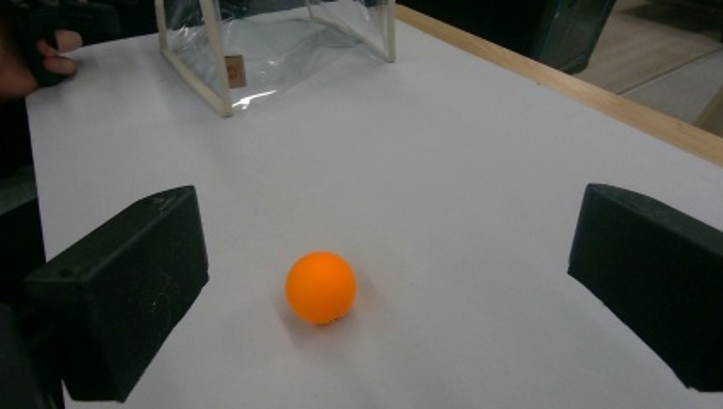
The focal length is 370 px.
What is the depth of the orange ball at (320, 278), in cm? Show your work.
Real span: about 3.8 cm
Edges: (320, 253), (320, 322)
Span in the image = 322 - 253 = 69 px
Depth = focal length * real span / span in the image = 370 * 3.8 / 69 = 20.4 cm
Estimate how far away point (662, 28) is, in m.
2.518
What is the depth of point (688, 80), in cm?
194.6
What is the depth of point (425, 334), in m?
0.214
